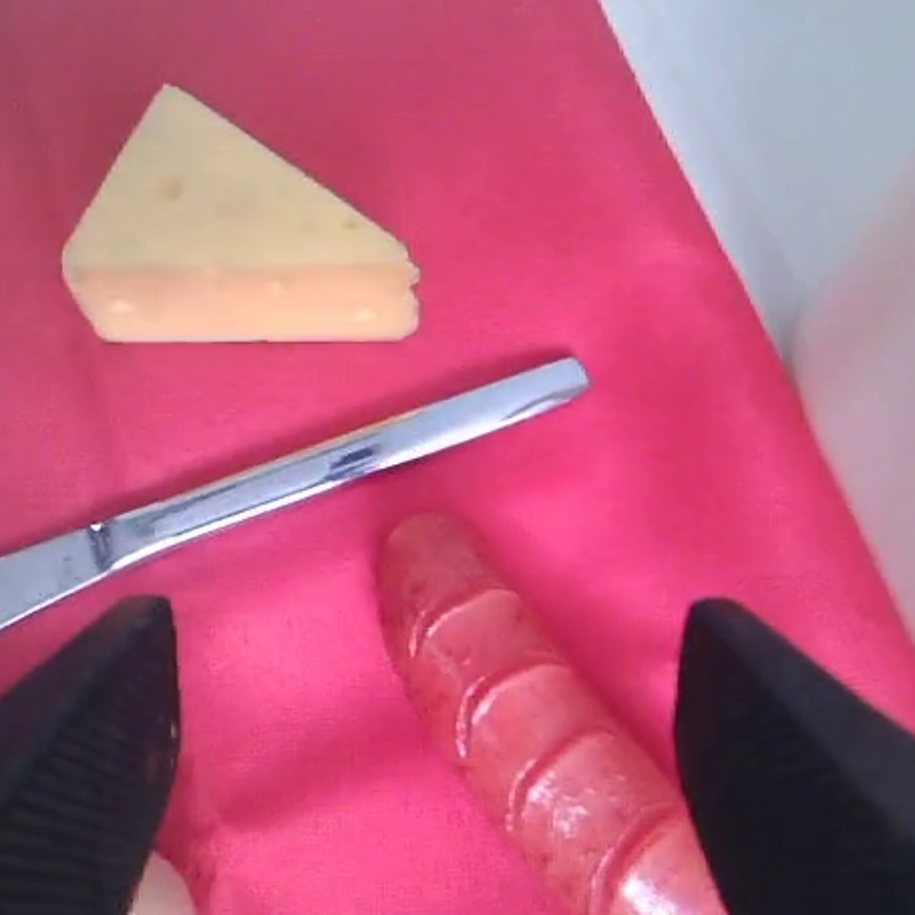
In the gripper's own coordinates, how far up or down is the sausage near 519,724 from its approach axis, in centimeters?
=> 4.4 down
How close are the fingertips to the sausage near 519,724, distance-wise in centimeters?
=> 6.5
